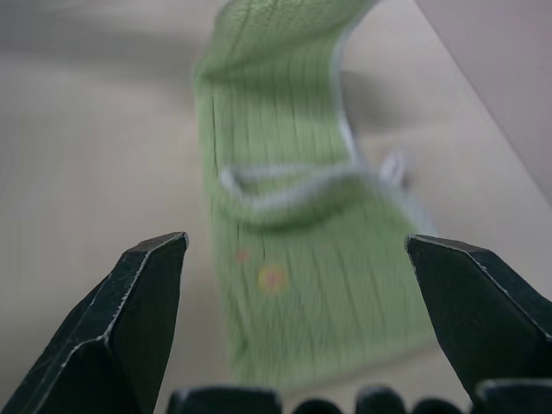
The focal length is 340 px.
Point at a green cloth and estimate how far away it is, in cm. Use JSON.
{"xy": [323, 297], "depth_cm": 19.6}
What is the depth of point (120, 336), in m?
0.06
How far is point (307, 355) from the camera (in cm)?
18.2
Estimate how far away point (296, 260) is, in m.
0.20
